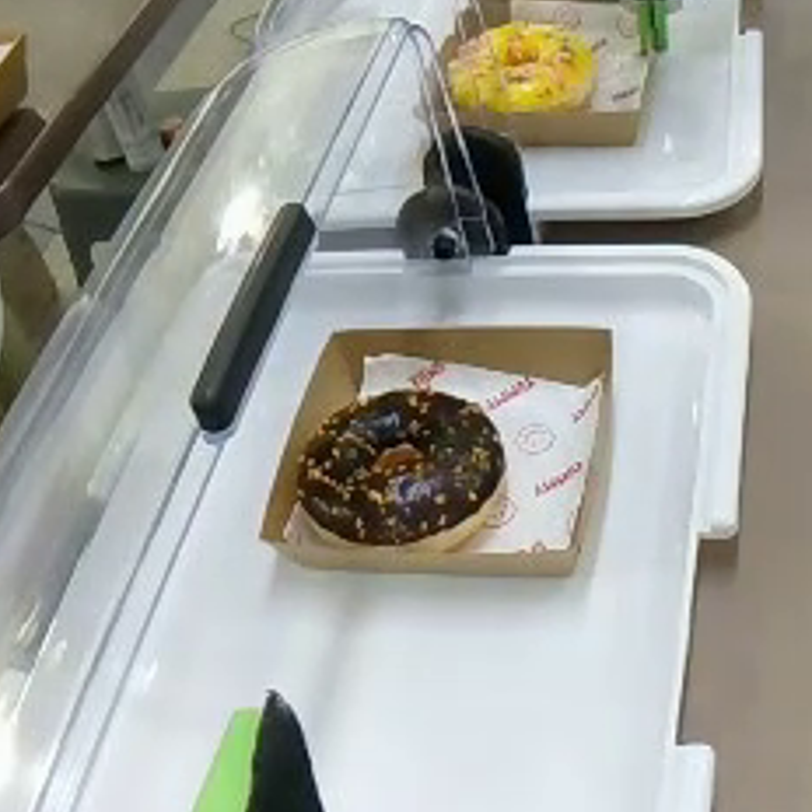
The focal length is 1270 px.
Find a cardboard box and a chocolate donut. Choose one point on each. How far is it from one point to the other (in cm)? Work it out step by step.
Cardboard box: at (554, 351), depth ≈ 60.3 cm
Chocolate donut: at (407, 470), depth ≈ 55.3 cm
Offset in the image plane ≈ 8.3 cm
Depth offset = 60.3 - 55.3 = 5.0 cm
Total distance = sqrt(offset in the image plane^2 + depth offset^2) = sqrt(8.3^2 + 5.0^2) = 9.7 cm
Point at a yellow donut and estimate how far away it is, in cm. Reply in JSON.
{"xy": [523, 68], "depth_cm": 76.5}
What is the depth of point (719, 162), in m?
0.712
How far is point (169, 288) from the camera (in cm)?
42.0
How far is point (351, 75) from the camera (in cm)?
50.3
